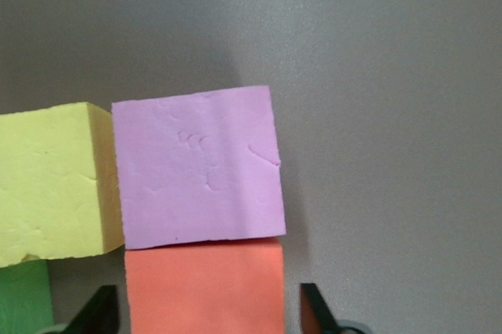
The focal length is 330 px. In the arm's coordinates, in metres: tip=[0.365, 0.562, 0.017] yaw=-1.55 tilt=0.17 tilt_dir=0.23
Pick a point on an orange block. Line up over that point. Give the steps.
Orange block: at (207, 300)
Where the gripper would land: (209, 291)
Error right in the image ≈ 0.003 m
Error up in the image ≈ 0.009 m, ignoring height (the point only appears below the landing spot because of the viewpoint)
Image right, in the arm's axes = (cos(yaw), sin(yaw)) = (cos(-1.55), sin(-1.55)) = (0.021, -1.000)
Image up, in the arm's axes = (-sin(yaw), cos(yaw)) = (1.000, 0.021)
Move = error right × image right + error up × image up = 0.003 × (0.021, -1.000) + 0.009 × (1.000, 0.021) = (0.009, -0.003) m
Target = tip + move = (0.365, 0.562) + (0.009, -0.003) = (0.374, 0.559) m
Length of the move = √(0.009² + (-0.003)²) = 0.009 m
Lined up already (within 0.02 m)? 0.009 < 0.02, so yes
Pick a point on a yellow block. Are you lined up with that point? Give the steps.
Yellow block: at (38, 193)
Where the gripper would land: (209, 291)
Error right in the image ≈ -0.063 m
Error up in the image ≈ 0.050 m
Image right, in the arm's axes = (cos(yaw), sin(yaw)) = (cos(-1.55), sin(-1.55)) = (0.021, -1.000)
Image up, in the arm's axes = (-sin(yaw), cos(yaw)) = (1.000, 0.021)
Move = error right × image right + error up × image up = -0.063 × (0.021, -1.000) + 0.050 × (1.000, 0.021) = (0.049, 0.064) m
Target = tip + move = (0.365, 0.562) + (0.049, 0.064) = (0.414, 0.626) m
Length of the move = √(0.049² + 0.064²) = 0.081 m
Lined up (within 0.02 m)? 0.081 ≥ 0.02, so no
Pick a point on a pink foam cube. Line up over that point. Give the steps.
Pink foam cube: at (198, 159)
Where the gripper would land: (209, 291)
Error right in the image ≈ 0.000 m
Error up in the image ≈ 0.063 m
Image right, in the arm's axes = (cos(yaw), sin(yaw)) = (cos(-1.55), sin(-1.55)) = (0.021, -1.000)
Image up, in the arm's axes = (-sin(yaw), cos(yaw)) = (1.000, 0.021)
Move = error right × image right + error up × image up = 0.000 × (0.021, -1.000) + 0.063 × (1.000, 0.021) = (0.063, 0.001) m
Target = tip + move = (0.365, 0.562) + (0.063, 0.001) = (0.428, 0.563) m
Length of the move = √(0.063² + 0.001²) = 0.063 m
Lined up already (within 0.02 m)? 0.063 ≥ 0.02, so no
